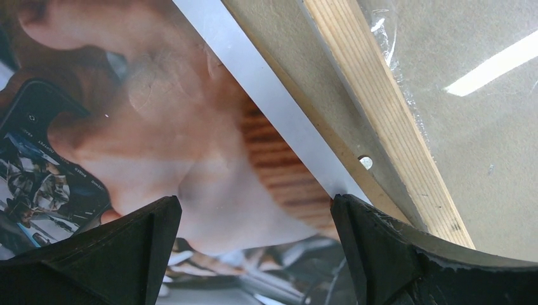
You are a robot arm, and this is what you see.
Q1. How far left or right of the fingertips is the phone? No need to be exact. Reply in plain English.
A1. 120 mm to the left to line up with the phone.

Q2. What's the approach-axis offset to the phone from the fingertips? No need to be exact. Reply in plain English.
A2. It's 6 mm.

